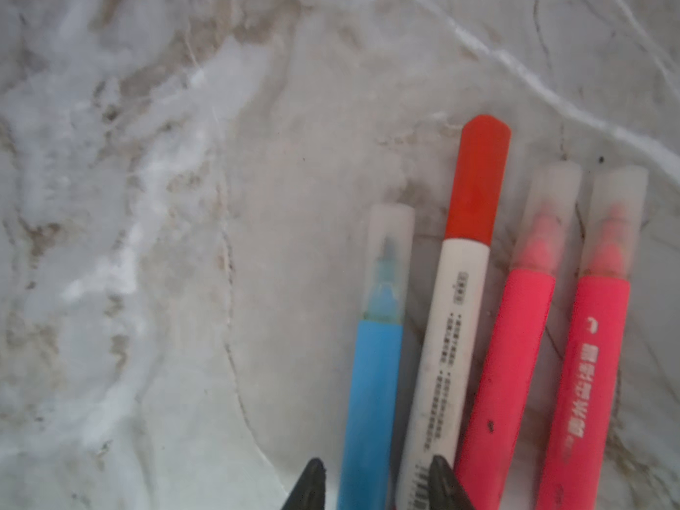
With columns numbered from the left edge, is the column shift that would bring the pale translucent cap at (620,187) to the centre negative or positive?
negative
Pulling a string tight with the frosted cap at (391,215) as the anchor and the pale translucent cap at (620,187) as the far end, which way does it stretch in the image, left or right?
right
